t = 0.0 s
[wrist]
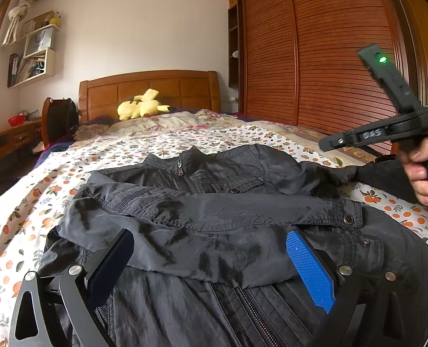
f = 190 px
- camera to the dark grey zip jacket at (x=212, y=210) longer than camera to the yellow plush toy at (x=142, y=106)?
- no
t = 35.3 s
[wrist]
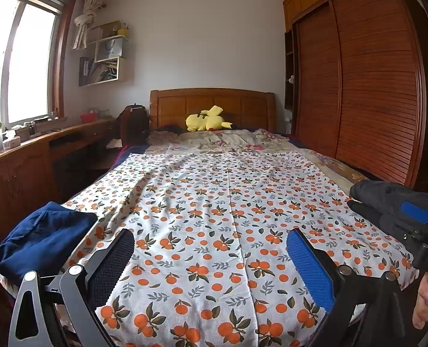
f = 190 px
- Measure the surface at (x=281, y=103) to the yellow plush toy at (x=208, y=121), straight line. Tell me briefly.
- About 1045 mm.
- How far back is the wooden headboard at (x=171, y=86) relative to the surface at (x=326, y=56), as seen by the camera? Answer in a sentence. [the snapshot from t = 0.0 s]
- I'd say 978 mm.
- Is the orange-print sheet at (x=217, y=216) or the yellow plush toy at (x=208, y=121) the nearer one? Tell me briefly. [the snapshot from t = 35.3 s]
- The orange-print sheet, it seems.
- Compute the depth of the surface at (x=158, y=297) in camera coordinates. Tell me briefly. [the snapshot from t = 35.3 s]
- Close to 280 mm.
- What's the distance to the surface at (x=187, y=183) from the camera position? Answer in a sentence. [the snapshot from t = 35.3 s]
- That's 826 mm.
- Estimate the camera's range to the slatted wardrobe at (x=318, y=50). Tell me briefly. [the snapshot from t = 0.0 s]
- Estimated at 788 mm.
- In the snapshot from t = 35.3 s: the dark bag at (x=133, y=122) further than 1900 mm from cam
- no
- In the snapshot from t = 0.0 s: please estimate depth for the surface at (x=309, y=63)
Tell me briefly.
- Roughly 880 mm.
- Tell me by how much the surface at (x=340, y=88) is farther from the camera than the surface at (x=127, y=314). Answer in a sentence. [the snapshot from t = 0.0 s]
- The surface at (x=340, y=88) is 609 mm farther back.
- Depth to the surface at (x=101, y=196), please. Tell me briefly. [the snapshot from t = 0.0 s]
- Maybe 312 mm.
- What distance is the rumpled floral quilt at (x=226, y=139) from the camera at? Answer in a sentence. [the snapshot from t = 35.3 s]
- It's 1723 mm away.
